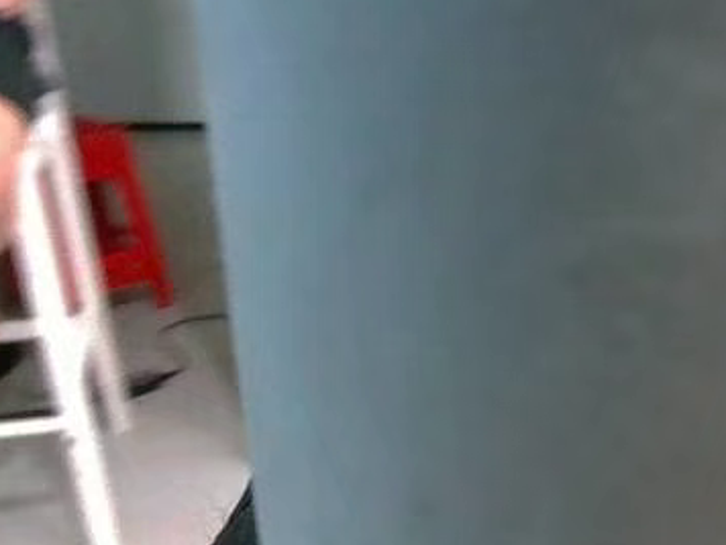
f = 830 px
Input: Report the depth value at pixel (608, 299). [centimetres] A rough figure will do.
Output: 4 cm
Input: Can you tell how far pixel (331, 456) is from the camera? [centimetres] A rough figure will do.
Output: 5 cm
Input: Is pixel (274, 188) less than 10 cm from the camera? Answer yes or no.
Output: Yes
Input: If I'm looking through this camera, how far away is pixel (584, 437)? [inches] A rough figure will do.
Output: 2 in
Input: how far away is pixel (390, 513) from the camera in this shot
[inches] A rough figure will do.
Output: 2 in
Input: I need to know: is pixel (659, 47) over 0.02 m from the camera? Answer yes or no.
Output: Yes
